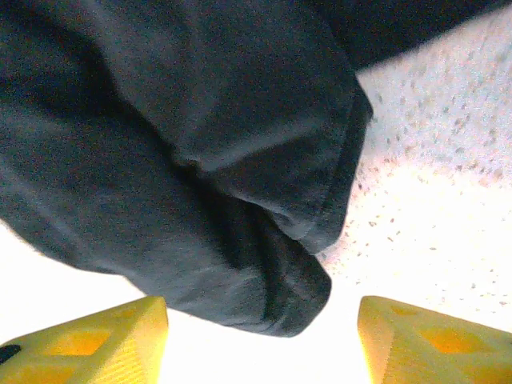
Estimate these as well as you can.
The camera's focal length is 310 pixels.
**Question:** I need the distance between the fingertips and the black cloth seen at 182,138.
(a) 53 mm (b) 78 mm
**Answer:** b

